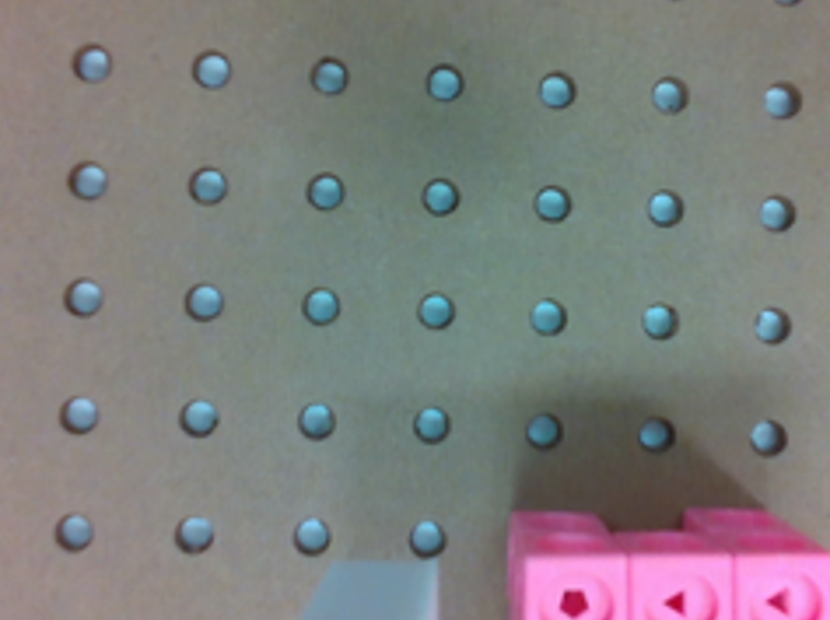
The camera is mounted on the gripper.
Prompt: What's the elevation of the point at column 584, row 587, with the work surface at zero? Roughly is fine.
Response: Its height is 4 cm.

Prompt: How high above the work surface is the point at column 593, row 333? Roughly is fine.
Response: Its height is 0 cm.

